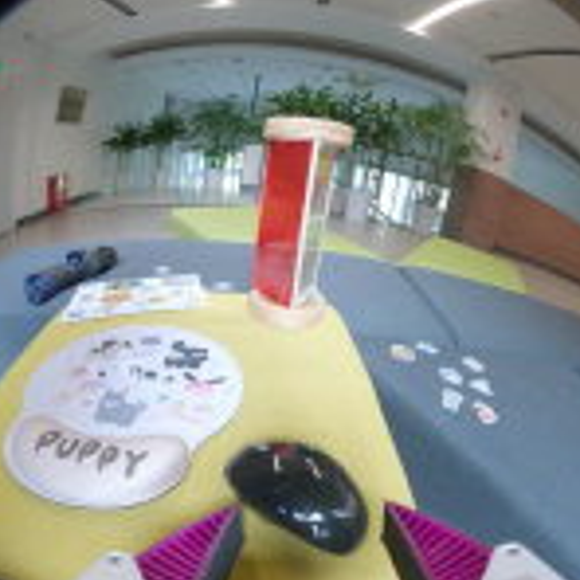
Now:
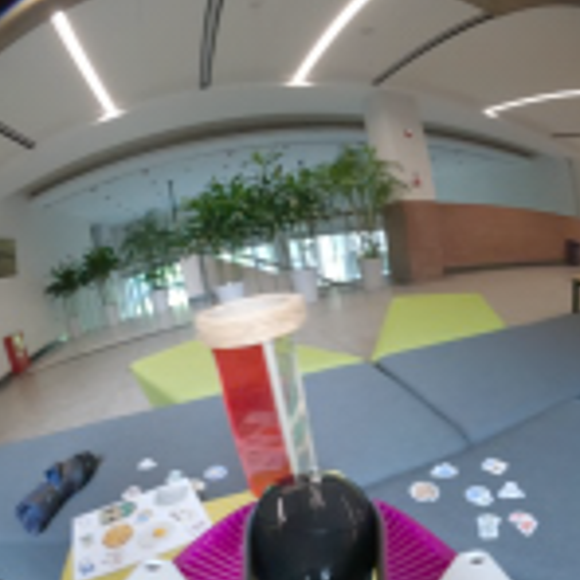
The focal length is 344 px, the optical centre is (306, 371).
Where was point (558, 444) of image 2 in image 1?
[537, 381]
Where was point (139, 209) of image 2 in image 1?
[219, 92]
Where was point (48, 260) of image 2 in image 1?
[115, 116]
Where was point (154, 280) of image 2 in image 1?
[214, 158]
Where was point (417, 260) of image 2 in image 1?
[471, 226]
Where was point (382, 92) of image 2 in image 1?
[493, 69]
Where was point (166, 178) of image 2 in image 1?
[256, 71]
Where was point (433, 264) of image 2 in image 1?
[485, 236]
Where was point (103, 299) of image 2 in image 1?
[159, 163]
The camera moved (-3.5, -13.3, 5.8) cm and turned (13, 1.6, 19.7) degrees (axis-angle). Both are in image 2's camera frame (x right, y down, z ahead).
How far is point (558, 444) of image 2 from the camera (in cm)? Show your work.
In image 1: (537, 381)
Lens distortion: too large to triangulate
Depth ≈ 46.2 cm
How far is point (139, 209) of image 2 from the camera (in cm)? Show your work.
In image 1: (219, 92)
Lens distortion: too large to triangulate
Depth ≈ 545.9 cm
